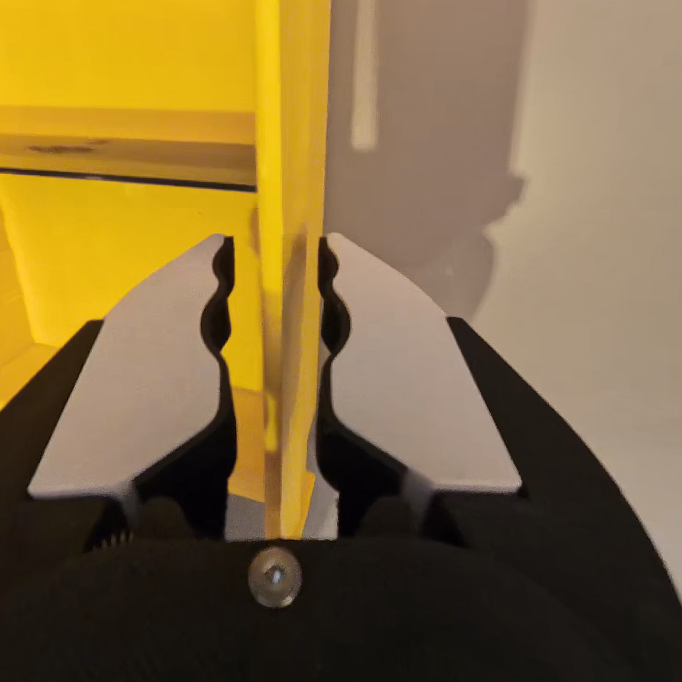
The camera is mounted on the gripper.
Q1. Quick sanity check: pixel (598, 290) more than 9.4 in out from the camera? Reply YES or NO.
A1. NO

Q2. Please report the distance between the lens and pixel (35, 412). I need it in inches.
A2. Approx. 2.8 in

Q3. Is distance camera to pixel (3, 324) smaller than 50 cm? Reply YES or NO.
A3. YES

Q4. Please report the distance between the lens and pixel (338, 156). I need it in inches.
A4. Approx. 6.8 in

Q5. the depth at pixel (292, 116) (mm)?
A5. Approx. 101 mm

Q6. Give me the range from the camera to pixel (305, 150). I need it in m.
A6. Approx. 0.121 m

